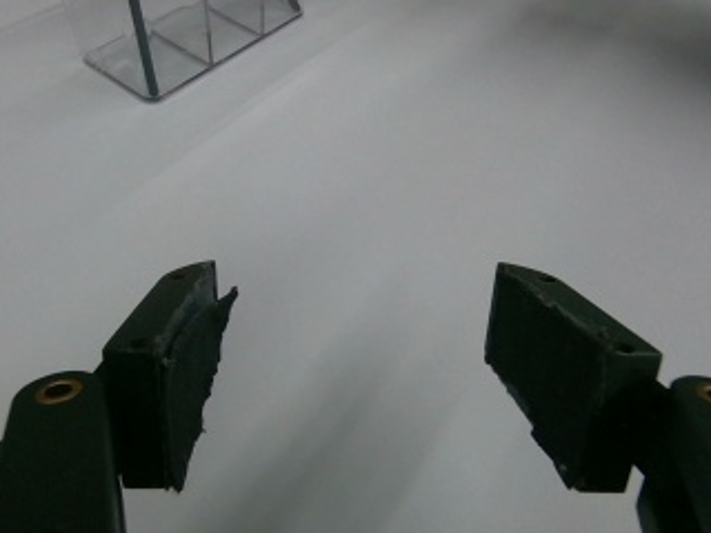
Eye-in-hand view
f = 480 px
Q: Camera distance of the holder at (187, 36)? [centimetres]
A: 23.4 cm.
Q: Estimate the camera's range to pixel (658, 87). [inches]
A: 12.3 in.
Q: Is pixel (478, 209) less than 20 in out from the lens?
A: Yes.
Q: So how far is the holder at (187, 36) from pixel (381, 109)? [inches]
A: 4.2 in.
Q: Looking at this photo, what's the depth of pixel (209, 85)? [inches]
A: 9.9 in.
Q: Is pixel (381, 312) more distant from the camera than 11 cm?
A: Yes.
